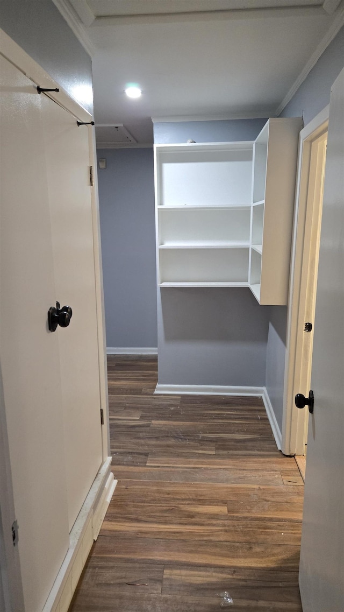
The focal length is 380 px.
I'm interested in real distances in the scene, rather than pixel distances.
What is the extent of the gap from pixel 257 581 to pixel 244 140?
119 inches

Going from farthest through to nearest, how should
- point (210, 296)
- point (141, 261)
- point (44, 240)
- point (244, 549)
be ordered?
point (141, 261) > point (210, 296) > point (244, 549) > point (44, 240)

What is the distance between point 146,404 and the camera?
3393 millimetres

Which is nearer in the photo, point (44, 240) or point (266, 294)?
point (44, 240)

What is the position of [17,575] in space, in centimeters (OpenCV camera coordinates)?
(-43, 76, 106)

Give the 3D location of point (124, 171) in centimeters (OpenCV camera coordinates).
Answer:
(-53, -150, 421)

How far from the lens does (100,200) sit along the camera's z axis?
4262 millimetres

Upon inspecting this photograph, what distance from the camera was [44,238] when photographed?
1.26 metres

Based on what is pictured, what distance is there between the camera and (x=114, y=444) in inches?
109

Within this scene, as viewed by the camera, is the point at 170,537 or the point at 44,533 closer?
the point at 44,533

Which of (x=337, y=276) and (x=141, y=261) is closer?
(x=337, y=276)

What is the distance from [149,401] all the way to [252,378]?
100cm

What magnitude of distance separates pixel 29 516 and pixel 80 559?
68 cm

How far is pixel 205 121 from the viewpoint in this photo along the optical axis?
315cm

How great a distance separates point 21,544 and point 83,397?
2.32 ft

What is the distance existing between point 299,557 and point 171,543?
0.61m

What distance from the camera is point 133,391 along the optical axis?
12.0ft

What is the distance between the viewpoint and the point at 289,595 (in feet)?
5.27

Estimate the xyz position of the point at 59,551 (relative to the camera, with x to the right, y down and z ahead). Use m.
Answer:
(-0.43, 0.93, 1.42)

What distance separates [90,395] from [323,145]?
191 centimetres

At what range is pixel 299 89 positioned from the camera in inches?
93.0

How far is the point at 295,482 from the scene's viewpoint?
2.32 m

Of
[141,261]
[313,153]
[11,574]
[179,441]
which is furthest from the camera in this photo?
[141,261]
